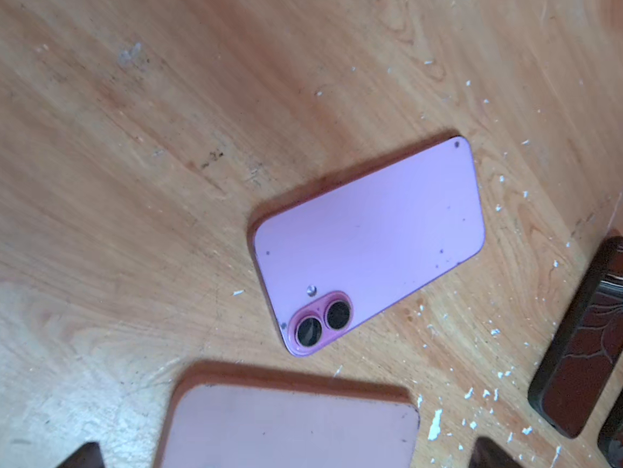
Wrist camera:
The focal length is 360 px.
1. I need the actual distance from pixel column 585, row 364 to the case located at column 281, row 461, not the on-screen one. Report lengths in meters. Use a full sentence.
In the real scene, pixel column 585, row 364 and the case located at column 281, row 461 are separated by 0.263m, point to point.
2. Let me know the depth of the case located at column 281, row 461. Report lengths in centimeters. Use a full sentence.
The case located at column 281, row 461 appears at a camera distance of 17.9cm.
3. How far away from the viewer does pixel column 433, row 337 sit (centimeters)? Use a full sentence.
Measured from the camera, pixel column 433, row 337 is 23.8cm away.
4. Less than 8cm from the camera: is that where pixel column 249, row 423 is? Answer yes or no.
No
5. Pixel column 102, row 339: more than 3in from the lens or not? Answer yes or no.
Yes
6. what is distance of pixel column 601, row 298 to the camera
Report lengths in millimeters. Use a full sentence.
The z-distance from the camera to pixel column 601, row 298 is 304mm.
